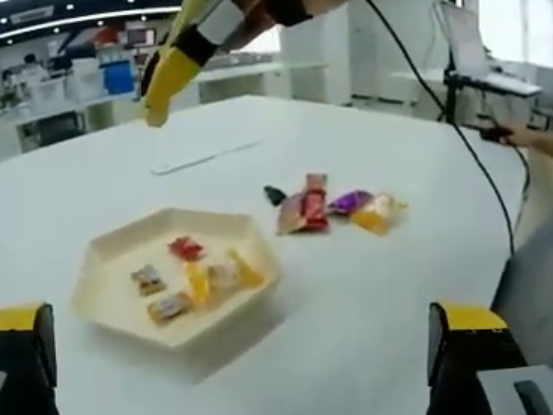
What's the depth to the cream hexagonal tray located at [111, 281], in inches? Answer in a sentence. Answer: The cream hexagonal tray located at [111, 281] appears at a camera distance of 12.0 in.
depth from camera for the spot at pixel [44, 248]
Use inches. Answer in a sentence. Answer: The spot at pixel [44, 248] is at a depth of 14.1 in.
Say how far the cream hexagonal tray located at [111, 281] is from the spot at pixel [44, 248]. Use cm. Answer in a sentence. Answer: Taking depth into account, the cream hexagonal tray located at [111, 281] and the spot at pixel [44, 248] are 15.9 cm apart.
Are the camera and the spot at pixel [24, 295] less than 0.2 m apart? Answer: No
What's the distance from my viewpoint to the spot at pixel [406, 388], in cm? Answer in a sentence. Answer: The z-distance from the camera to the spot at pixel [406, 388] is 20.0 cm.
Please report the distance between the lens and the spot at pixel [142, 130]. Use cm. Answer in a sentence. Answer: The distance between the lens and the spot at pixel [142, 130] is 94.8 cm.
